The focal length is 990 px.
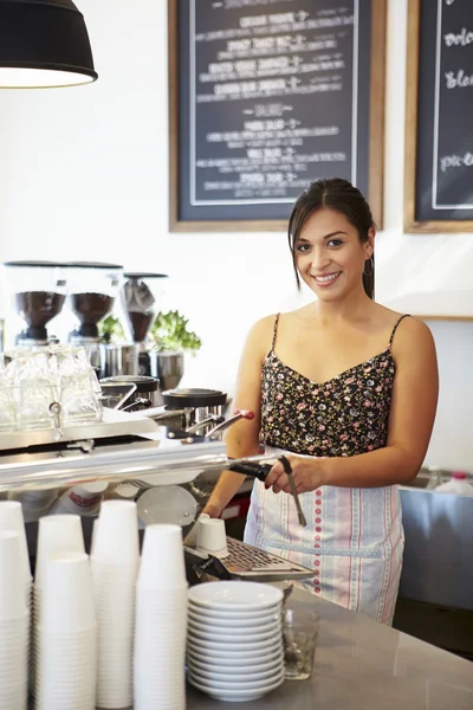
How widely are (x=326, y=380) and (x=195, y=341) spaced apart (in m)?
1.37

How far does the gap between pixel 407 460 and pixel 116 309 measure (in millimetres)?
2085

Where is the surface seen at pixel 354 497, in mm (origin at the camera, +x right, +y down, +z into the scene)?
(267, 324, 2258)

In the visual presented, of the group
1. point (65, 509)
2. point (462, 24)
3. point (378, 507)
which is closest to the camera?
point (65, 509)

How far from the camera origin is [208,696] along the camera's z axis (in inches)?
56.0

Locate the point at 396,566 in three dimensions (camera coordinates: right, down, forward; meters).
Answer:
(0.37, 0.49, 2.30)

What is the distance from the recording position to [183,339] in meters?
3.66

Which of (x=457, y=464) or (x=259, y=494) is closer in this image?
(x=259, y=494)

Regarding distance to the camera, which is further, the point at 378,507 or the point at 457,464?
the point at 457,464

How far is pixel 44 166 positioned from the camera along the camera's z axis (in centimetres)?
418

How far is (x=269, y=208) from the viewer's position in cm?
368

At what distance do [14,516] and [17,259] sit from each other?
308 cm

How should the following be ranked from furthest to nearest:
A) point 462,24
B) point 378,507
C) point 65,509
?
point 462,24 > point 378,507 > point 65,509

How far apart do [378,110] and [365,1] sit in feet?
1.22

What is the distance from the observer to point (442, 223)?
131 inches

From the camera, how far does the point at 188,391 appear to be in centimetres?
209

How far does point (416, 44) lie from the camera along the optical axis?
3.30m

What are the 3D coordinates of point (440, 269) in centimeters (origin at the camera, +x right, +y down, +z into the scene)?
(69, -29, 336)

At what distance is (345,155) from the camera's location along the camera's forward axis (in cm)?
350

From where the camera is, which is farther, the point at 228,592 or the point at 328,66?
the point at 328,66

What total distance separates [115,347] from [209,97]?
1073 mm

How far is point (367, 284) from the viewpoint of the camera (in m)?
2.50

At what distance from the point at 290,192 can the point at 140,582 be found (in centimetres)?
250
